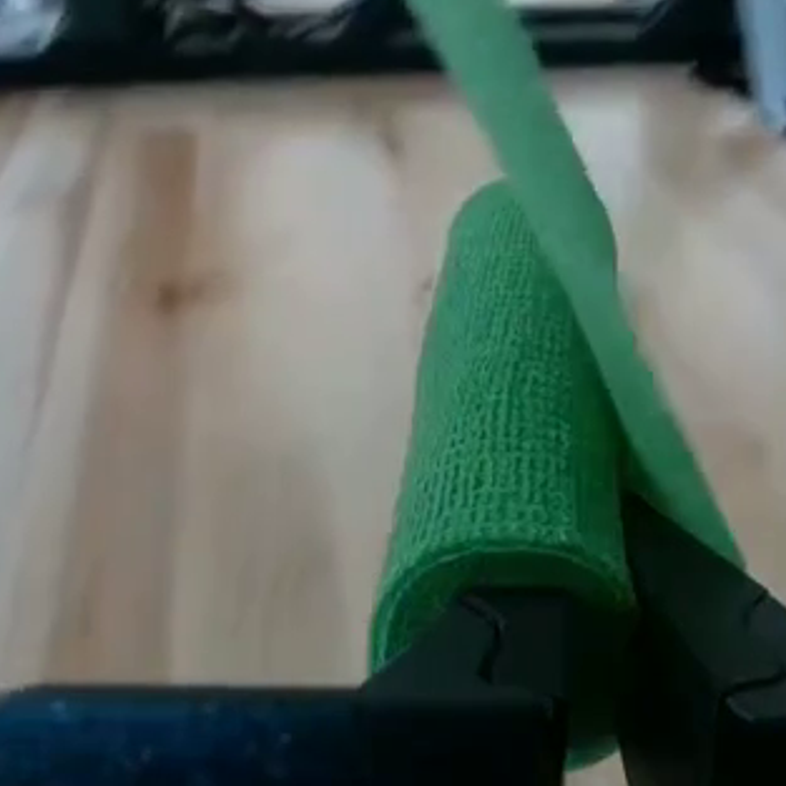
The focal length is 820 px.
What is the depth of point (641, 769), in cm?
7.9
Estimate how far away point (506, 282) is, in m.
0.13
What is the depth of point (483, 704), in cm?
3.5
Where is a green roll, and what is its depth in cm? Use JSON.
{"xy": [511, 468], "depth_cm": 8.8}
